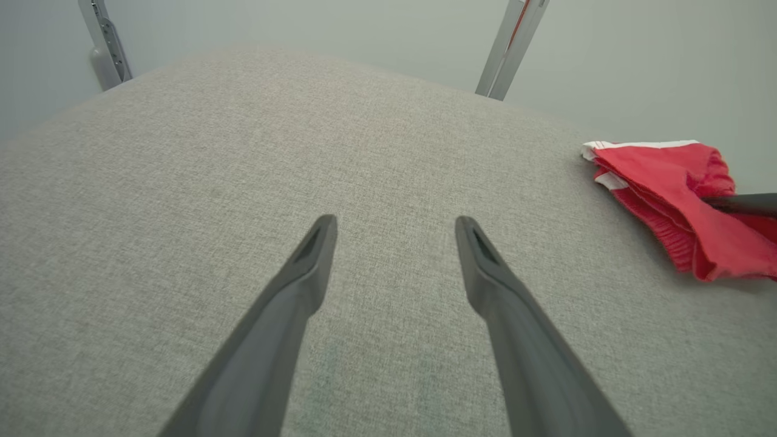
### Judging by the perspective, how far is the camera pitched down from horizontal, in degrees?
51 deg

